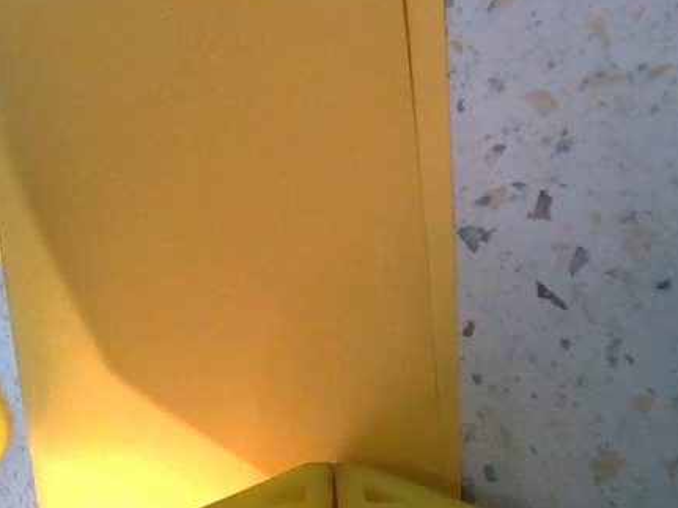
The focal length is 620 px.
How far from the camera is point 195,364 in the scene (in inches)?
4.17

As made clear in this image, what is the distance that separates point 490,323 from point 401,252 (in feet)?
0.048

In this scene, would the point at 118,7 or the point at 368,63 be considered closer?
the point at 368,63

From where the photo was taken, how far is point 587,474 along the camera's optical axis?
69 mm

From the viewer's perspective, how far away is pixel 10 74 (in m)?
0.123

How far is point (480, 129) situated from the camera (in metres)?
0.075

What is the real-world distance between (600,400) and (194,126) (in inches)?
2.80

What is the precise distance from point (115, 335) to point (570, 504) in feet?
0.278

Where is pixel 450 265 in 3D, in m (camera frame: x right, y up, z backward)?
(0.014, -0.001, -0.079)

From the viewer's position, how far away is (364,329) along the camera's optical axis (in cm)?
8.6

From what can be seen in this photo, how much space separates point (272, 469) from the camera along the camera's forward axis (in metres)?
0.100

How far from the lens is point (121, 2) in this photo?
105mm

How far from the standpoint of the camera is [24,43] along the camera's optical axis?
120mm

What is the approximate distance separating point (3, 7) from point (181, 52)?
2.00 inches

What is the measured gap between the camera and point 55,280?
12.5 cm

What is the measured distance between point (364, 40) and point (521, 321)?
4.1cm

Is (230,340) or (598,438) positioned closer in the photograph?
(598,438)

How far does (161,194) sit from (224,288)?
0.021 meters

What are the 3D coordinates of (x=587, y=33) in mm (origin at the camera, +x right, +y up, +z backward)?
(26, 23, -64)

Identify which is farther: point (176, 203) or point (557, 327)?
point (176, 203)

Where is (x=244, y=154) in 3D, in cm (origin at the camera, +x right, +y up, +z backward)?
(-1.4, 1.5, -9.4)
